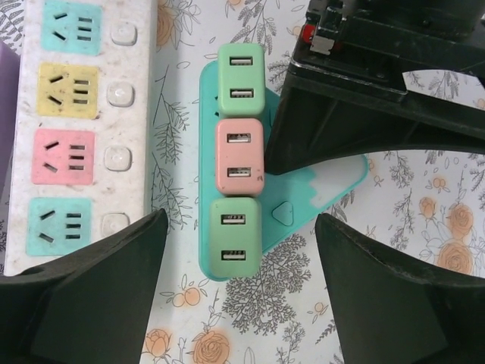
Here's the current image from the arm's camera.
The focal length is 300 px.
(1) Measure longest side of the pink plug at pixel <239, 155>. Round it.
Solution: 4 cm
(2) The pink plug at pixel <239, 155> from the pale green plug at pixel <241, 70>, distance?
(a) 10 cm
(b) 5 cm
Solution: (b) 5 cm
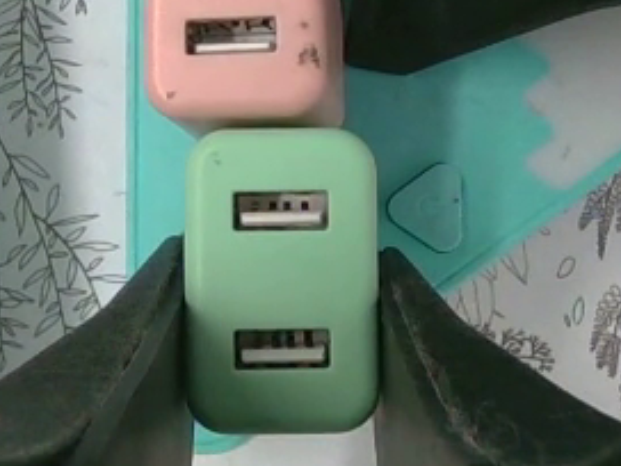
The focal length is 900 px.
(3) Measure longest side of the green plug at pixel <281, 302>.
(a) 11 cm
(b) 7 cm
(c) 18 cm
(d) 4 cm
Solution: (d) 4 cm
